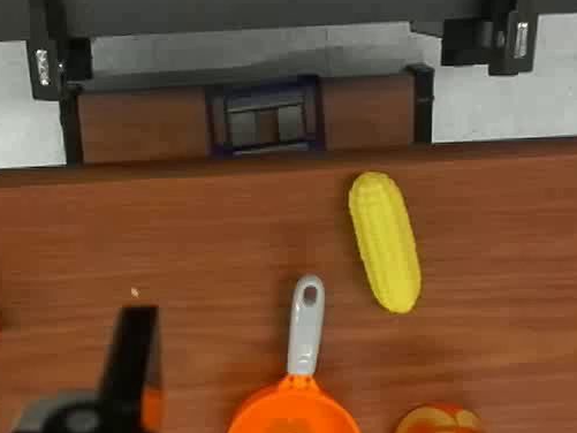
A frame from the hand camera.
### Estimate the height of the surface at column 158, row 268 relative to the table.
0.0 cm

